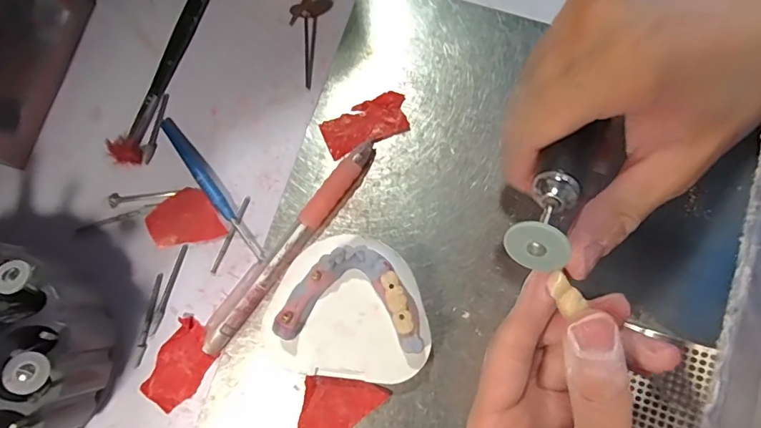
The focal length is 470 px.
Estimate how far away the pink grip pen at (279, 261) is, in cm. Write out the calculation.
Edge pixels: (372, 146), (203, 350)
Real span across the view ≈ 13.9 cm
Span in the image = sqrt((372 - 203)^2 + (350 - 146)^2) = 265 px
Depth = focal length * real span / span in the image = 470 * 13.9 / 265 = 24.7 cm
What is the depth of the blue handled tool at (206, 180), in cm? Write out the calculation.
Edge pixels: (166, 118), (261, 260)
Real span across the view ≈ 9.3 cm
Span in the image = sqrt((261 - 166)^2 + (260 - 118)^2) = 171 px
Depth = focal length * real span / span in the image = 470 * 9.3 / 171 = 25.6 cm
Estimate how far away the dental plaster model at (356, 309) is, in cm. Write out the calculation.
Edge pixels: (261, 328), (430, 328)
Real span across the view ≈ 8.2 cm
Span in the image = 430 - 261 = 169 px
Depth = focal length * real span / span in the image = 470 * 8.2 / 169 = 22.8 cm
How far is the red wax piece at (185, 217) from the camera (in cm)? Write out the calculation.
Edge pixels: (154, 242), (213, 206)
Real span across the view ≈ 3.7 cm
Span in the image = sqrt((213 - 154)^2 + (242 - 206)^2) = 69 px
Depth = focal length * real span / span in the image = 470 * 3.7 / 69 = 25.2 cm
